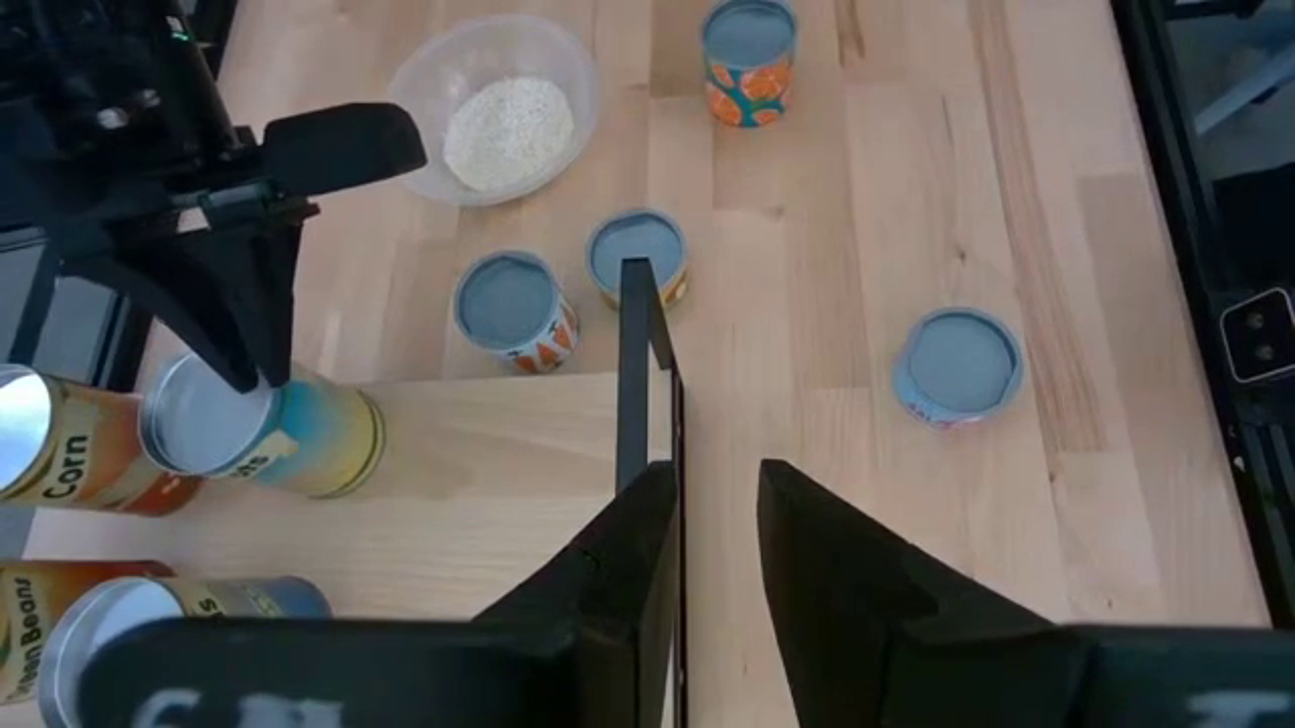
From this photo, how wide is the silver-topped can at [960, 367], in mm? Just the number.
63
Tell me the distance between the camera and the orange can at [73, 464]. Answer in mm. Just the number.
317
